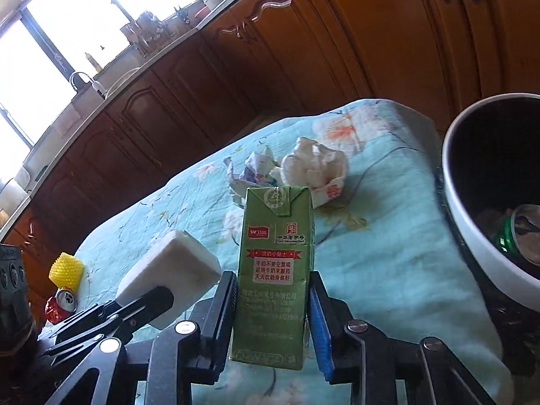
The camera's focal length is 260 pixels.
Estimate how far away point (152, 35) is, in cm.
125.0
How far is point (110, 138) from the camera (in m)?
1.15
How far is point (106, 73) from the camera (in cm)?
129.8
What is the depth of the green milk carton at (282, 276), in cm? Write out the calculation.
Actual span ≈ 3.2 cm
Endpoints: (238, 272), (308, 279)
Apparent span = √((308 - 238)² + (279 - 272)²) = 70 px
Depth = focal length × actual span / apparent span = 260 × 3.2 / 70 = 11.9 cm
